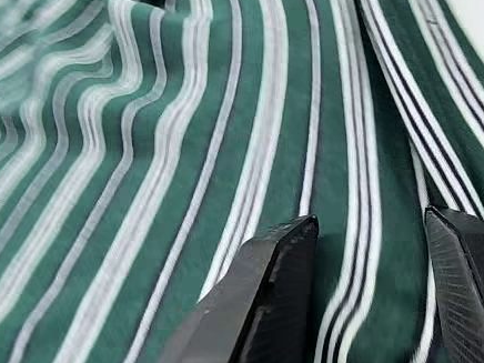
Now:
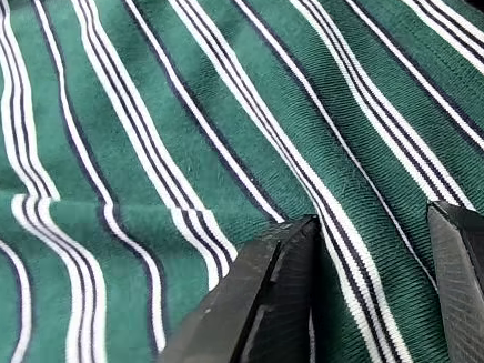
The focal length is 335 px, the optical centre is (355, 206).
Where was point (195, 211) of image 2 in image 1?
moved
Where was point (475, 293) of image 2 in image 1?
on the gripper
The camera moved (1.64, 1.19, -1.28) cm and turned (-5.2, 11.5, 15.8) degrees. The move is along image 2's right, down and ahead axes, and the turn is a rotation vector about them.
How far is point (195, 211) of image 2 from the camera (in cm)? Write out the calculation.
In image 1: it moved, so can't triangulate
Depth by eye ≈ 10.4 cm
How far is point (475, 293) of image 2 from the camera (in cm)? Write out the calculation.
In image 1: it moves with the camera, so can't triangulate
Depth by eye ≈ 6.2 cm
